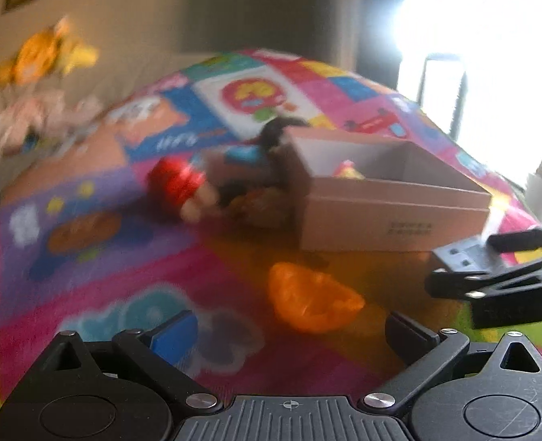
**Question:** Along the viewing direction, how far away is the spot at pixel (x=218, y=159)? Measure in metres.
**Answer:** approximately 0.348 metres

**Question:** Depth-wise, the pink box at pixel (x=394, y=224) or the orange cup at pixel (x=313, y=300): which comes first?
**Answer:** the orange cup

**Question:** Depth reading at the red toy at pixel (x=178, y=183)? Measure in metres.
**Answer:** approximately 0.278 metres

**Question:** Need to know how much deeper the spot at pixel (x=106, y=206) is than the spot at pixel (x=239, y=259). Measure in metres.
**Answer:** approximately 0.058 metres

**Question:** depth of the spot at pixel (x=214, y=246)
Measure in metres.
**Answer:** approximately 0.264 metres

**Question:** which of the spot at pixel (x=333, y=95) and the spot at pixel (x=537, y=296) does the camera see from farther away
**Answer:** the spot at pixel (x=333, y=95)

